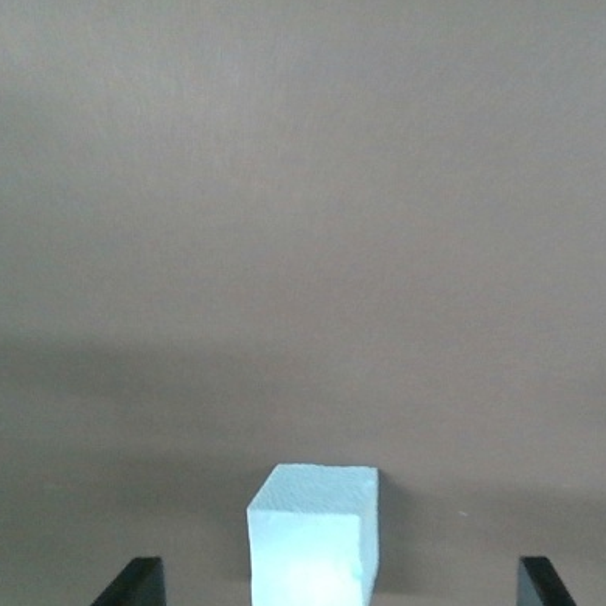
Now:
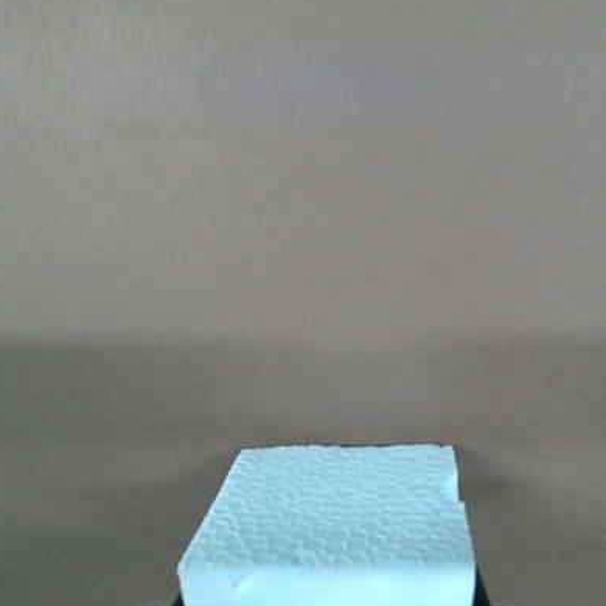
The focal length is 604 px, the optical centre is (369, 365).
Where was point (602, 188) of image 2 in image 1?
[452, 343]
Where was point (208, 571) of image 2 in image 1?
[258, 512]
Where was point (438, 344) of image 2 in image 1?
[373, 411]
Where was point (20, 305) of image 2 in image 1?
[172, 379]
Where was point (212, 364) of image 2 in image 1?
[262, 413]
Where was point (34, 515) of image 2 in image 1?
[169, 481]
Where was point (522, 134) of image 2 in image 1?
[414, 316]
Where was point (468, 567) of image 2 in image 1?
[361, 513]
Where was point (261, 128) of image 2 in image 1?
[292, 306]
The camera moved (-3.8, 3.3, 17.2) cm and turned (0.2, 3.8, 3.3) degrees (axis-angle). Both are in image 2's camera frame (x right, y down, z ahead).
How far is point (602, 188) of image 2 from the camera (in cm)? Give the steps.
Same point in image 1: (452, 343)
Lens distortion: small
Without the rotation = (452, 343) rotated by (-0.2, -3.8, -3.3) degrees = (410, 342)
Shift in x = 410 - 602 = -192 px
Pixels from centre = 410 - 369 = 41 px
Depth = (focal length * move right - pixels from centre * move ahead) / shift = (604 * (-3.8) - 41 * 17.2) / (-192) = (-2295.2 - 705.2) / (-192) = -3000.4 / (-192) = 15.6 cm
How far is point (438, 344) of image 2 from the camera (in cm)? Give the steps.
Same point in image 1: (373, 411)
Lens distortion: small
Without the rotation = (373, 411) rotated by (-0.2, -3.8, -3.3) degrees = (336, 414)
Shift in x = 336 - 438 = -102 px
Pixels from centre = 336 - 369 = -33 px
Depth = (focal length * move right - pixels from centre * move ahead) / shift = (604 * (-3.8) - (-33) * 17.2) / (-102) = (-2295.2 - (-567.6)) / (-102) = -1727.6 / (-102) = 16.9 cm
